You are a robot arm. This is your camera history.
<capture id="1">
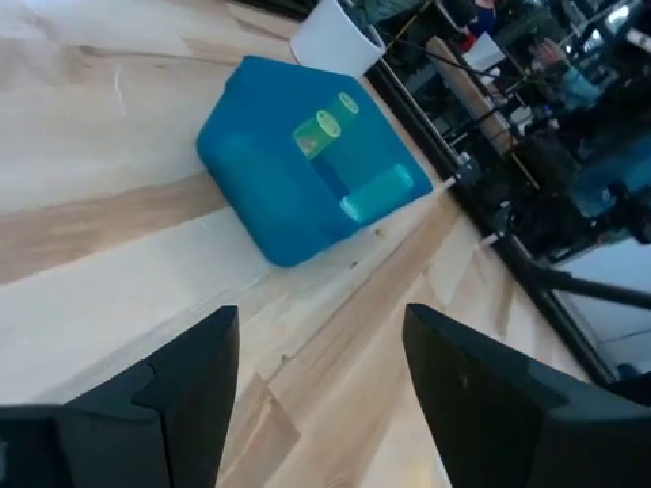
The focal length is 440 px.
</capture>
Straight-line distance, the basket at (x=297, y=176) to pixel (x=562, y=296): 672 mm.
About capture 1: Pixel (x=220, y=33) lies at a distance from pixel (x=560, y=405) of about 435 mm.
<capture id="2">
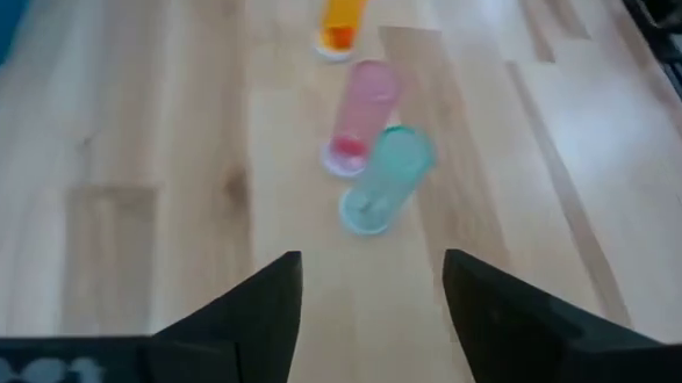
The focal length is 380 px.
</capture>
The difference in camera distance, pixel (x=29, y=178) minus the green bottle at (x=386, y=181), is 26 mm.
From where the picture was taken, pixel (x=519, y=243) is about 204 mm away.
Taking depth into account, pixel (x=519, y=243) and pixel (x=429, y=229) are 53 mm apart.
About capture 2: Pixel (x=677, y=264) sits 217 mm from the camera.
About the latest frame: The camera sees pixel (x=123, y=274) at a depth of 162 mm.
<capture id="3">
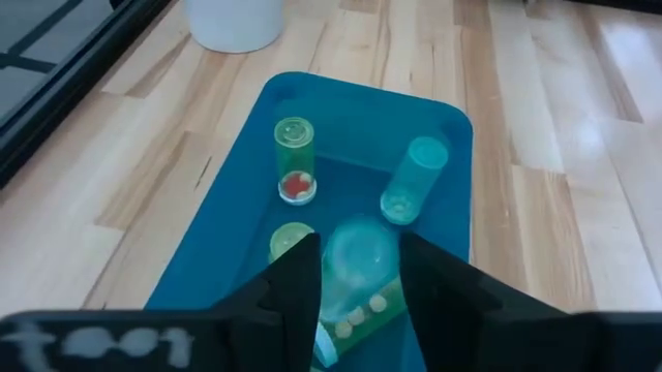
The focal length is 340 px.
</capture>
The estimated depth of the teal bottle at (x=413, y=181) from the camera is 196 mm.
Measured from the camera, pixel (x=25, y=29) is 1640 mm away.
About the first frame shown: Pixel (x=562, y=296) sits 767 mm from the camera.
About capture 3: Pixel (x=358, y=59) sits 333 mm from the camera.
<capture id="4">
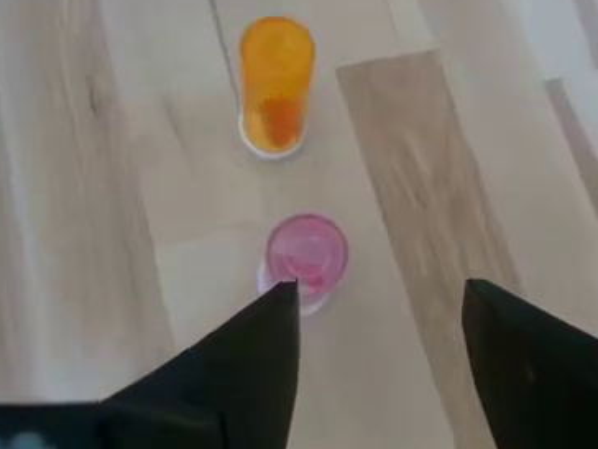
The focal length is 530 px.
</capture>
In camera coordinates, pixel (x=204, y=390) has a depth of 65 mm.
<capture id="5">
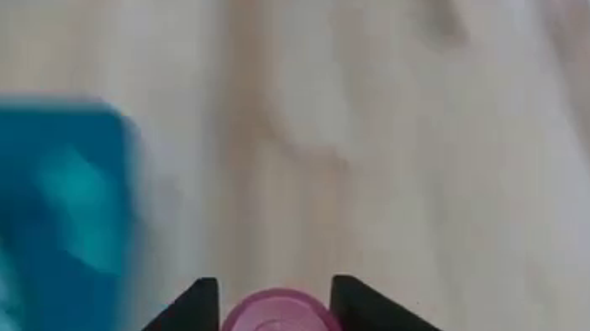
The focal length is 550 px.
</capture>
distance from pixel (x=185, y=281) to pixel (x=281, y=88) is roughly 138 mm
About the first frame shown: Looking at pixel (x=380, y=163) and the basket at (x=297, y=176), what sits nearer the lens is the basket at (x=297, y=176).
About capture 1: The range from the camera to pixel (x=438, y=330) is 90 mm.
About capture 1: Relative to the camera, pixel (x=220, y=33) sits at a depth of 411 mm.
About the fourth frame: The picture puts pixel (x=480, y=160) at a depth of 217 mm.
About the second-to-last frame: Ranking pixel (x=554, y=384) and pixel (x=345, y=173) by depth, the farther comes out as pixel (x=345, y=173).
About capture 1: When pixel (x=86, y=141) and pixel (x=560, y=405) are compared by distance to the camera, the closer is pixel (x=560, y=405).
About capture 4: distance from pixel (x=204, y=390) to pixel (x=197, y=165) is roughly 154 mm
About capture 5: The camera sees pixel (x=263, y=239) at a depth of 284 mm.
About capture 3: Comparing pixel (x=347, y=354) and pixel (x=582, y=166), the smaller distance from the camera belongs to pixel (x=347, y=354).
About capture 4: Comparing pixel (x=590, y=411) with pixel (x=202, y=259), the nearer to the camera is pixel (x=590, y=411).
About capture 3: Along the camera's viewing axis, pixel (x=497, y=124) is 295 mm out.
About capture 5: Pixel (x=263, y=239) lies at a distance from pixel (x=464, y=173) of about 120 mm.
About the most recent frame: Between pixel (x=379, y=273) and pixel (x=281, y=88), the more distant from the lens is pixel (x=281, y=88).
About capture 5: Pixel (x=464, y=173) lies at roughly 316 mm from the camera.
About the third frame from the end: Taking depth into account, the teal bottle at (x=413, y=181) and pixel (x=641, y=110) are 287 mm apart.
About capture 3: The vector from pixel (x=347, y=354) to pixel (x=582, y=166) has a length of 243 mm.
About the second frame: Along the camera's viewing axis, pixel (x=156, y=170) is 186 mm out.
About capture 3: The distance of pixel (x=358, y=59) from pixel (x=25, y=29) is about 2129 mm.
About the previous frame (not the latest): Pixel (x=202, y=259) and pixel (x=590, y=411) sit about 159 mm from each other.
